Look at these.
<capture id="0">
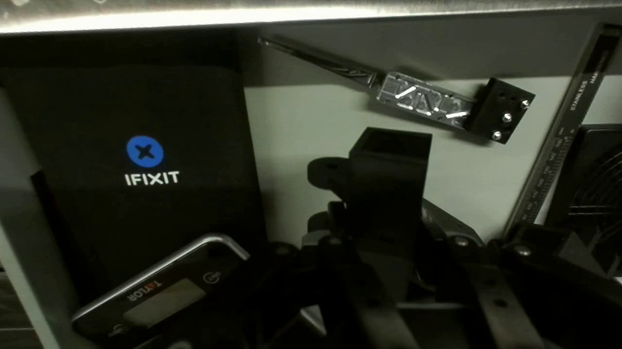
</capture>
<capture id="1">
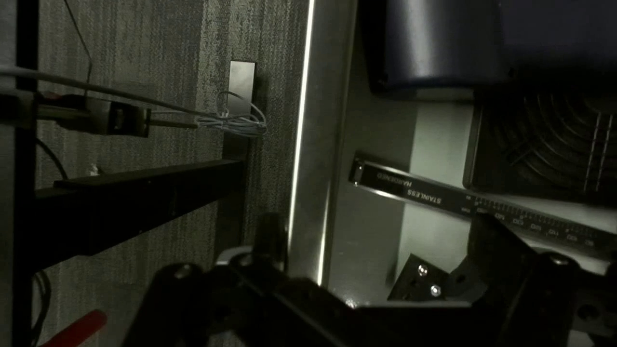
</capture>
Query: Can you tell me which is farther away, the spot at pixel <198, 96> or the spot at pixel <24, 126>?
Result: The spot at pixel <198, 96>.
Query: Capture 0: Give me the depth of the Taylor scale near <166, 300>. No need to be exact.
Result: 10 inches.
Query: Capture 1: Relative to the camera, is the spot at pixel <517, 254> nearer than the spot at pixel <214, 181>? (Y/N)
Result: Y.
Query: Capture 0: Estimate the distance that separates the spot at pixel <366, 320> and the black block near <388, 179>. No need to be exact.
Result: 3 inches.
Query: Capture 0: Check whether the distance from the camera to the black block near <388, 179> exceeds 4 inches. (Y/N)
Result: Y.
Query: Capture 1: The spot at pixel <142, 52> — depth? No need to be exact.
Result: 41 inches.
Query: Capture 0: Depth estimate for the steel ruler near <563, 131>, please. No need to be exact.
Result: 10 inches.
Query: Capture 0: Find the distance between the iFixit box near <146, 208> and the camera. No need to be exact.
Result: 9 inches.
